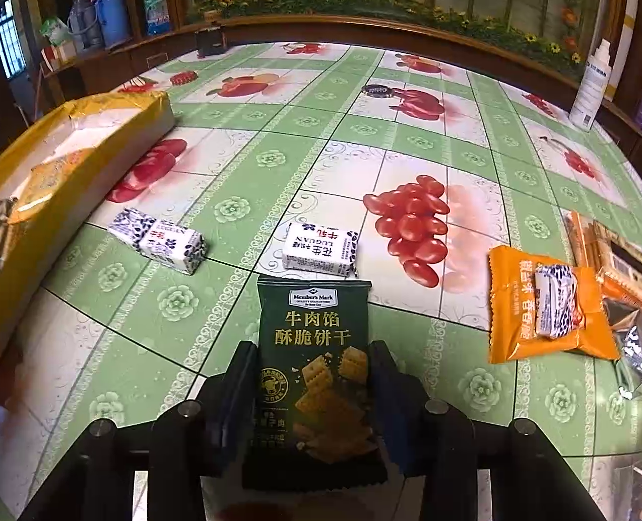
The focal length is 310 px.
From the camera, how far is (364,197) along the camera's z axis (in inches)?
7.50

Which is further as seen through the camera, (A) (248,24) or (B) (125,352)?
(A) (248,24)

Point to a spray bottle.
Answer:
(592, 89)

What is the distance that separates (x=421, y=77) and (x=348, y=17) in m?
0.818

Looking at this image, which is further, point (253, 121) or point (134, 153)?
point (253, 121)

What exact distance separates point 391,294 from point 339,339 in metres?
0.043

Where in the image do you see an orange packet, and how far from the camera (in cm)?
(514, 327), 12.3 cm

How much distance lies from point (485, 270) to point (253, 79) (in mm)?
352

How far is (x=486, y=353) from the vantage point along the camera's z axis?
4.99 inches

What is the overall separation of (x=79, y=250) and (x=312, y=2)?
48.51 inches

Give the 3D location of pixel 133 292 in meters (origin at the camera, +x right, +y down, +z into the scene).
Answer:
(-0.100, 0.016, 0.144)

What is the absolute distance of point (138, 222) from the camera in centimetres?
15.7

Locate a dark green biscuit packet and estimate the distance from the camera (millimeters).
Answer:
(313, 326), 119 millimeters

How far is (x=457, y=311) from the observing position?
0.461 ft

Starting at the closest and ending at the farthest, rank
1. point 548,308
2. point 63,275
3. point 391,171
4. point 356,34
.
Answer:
point 548,308 → point 63,275 → point 391,171 → point 356,34

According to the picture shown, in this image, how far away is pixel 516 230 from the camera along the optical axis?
0.589ft

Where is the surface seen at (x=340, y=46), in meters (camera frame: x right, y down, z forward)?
(0.037, -0.373, 0.447)

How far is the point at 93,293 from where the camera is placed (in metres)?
0.143

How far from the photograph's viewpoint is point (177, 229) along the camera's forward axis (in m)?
0.152

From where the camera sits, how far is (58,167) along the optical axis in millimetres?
191
